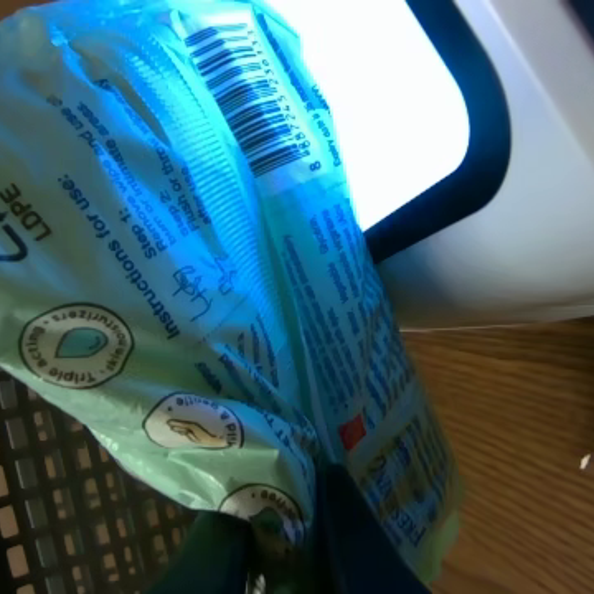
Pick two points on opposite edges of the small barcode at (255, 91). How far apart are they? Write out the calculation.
True span ≈ 1.1 cm
Edge pixels: (221, 109), (277, 81)
Apparent span = √((277 − 221)² + (109 − 81)²) = 63 px
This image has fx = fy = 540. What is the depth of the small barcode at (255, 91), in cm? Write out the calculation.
Depth = focal length × true span ÷ apparent span = 540 × 1.1 ÷ 63 = 9.4 cm
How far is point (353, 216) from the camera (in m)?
0.100
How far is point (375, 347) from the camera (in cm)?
10.1
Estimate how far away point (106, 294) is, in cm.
7.4
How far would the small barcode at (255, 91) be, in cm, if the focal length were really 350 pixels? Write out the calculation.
Depth = focal length × true span ÷ apparent span = 350 × 1.1 ÷ 63 = 6.1 cm
